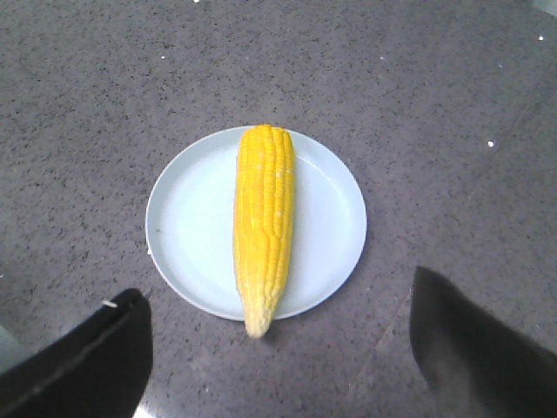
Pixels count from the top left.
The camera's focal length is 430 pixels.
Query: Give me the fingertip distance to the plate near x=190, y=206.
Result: 10.7 in.
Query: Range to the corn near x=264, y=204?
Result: 12.9 in.
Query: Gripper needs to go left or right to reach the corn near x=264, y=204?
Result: Left.
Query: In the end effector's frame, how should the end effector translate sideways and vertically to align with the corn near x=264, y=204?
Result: Left: 0.5 in; down: 1.9 in.
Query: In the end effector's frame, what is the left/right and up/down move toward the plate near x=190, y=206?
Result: Left: 3.2 in; down: 2.7 in.
